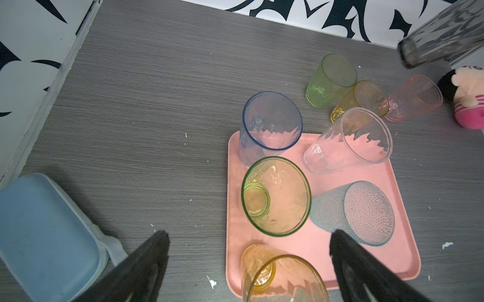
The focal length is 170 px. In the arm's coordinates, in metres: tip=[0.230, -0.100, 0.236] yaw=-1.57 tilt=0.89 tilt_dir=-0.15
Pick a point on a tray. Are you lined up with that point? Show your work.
Tray: at (308, 243)
Where the gripper would land if lowered straight down: (223, 228)
Error right in the image ≈ 0.158 m
Error up in the image ≈ -0.026 m
Image right, in the arm's axes = (cos(yaw), sin(yaw)) = (cos(-1.57), sin(-1.57)) = (0.001, -1.000)
Image up, in the arm's axes = (-sin(yaw), cos(yaw)) = (1.000, 0.001)
Move = error right × image right + error up × image up = 0.158 × (0.001, -1.000) + (-0.026) × (1.000, 0.001) = (-0.026, -0.158) m
New position = tip + move = (0.230, -0.100) + (-0.026, -0.158) = (0.204, -0.258) m
Distance to move = √((-0.026)² + (-0.158)²) = 0.160 m
Lined up (within 0.02 m)? 0.160 ≥ 0.02, so no
